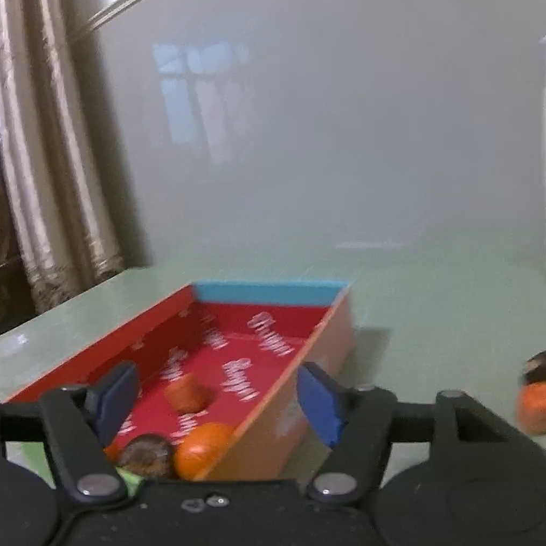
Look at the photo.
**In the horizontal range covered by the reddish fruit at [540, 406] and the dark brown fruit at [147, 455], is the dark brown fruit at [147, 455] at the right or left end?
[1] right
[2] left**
2

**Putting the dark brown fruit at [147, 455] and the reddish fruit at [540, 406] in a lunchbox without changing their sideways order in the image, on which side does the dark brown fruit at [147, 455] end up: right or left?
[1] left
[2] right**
1

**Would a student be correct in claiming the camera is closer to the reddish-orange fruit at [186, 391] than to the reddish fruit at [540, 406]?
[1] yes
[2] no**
2

